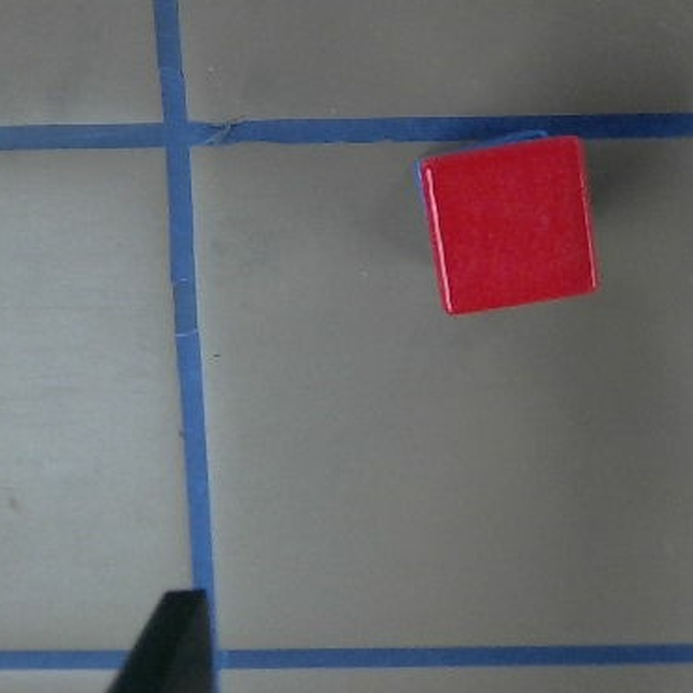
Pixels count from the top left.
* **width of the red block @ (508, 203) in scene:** 0.056 meters
